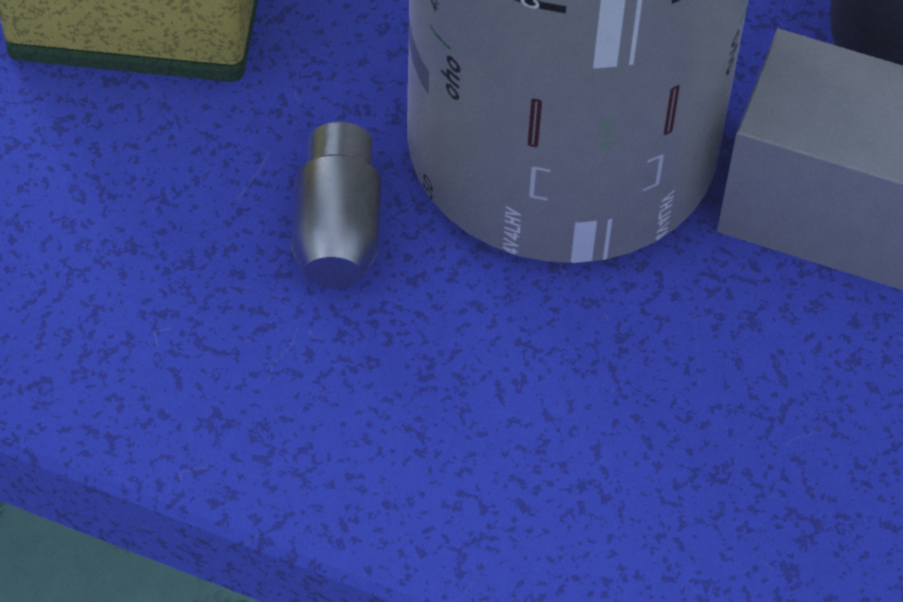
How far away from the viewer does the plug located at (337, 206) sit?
58.8cm
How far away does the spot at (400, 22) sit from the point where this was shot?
64.5cm
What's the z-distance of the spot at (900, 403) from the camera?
58.7cm
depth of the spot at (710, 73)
55.9cm
